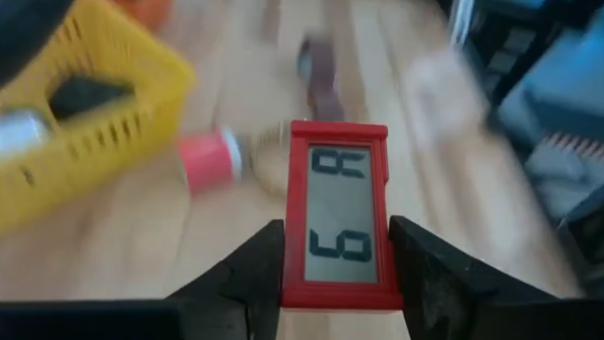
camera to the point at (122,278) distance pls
Around 17.1 cm.
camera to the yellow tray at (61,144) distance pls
Around 15.3 cm.
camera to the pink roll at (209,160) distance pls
Around 19.7 cm.
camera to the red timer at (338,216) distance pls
Around 10.1 cm.
